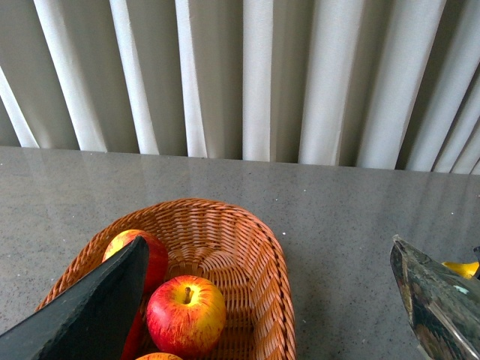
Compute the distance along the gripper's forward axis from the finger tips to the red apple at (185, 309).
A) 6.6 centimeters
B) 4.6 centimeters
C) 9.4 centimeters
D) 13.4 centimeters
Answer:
C
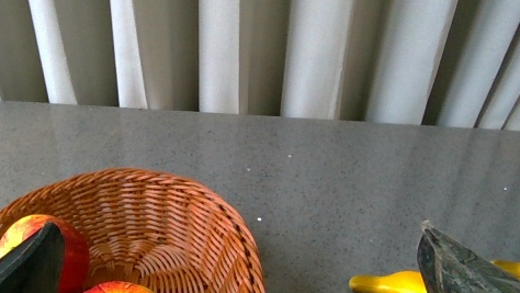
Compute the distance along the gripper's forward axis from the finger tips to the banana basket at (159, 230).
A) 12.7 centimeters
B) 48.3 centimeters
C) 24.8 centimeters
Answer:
C
